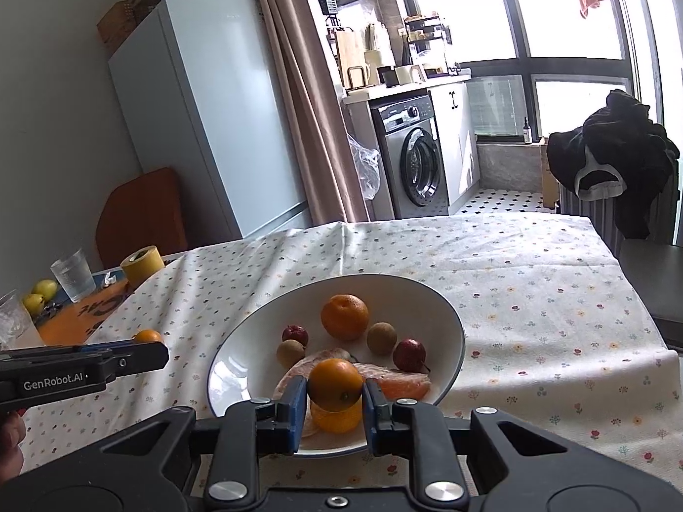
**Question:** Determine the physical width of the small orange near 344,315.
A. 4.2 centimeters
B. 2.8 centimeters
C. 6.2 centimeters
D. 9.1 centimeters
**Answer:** A.

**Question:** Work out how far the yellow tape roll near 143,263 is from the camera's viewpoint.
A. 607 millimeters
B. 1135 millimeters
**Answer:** A.

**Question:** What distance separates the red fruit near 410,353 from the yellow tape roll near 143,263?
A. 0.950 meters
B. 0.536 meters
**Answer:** B.

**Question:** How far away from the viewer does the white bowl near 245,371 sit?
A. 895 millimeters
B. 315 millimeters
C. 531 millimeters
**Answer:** B.

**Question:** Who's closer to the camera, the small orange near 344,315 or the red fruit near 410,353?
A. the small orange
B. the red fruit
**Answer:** B.

